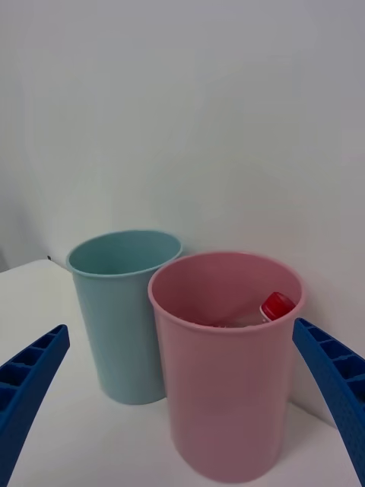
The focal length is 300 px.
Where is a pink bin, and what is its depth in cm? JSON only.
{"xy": [228, 366], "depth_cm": 26.5}
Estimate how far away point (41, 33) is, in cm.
59.3
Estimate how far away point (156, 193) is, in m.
0.500
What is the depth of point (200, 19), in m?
0.353
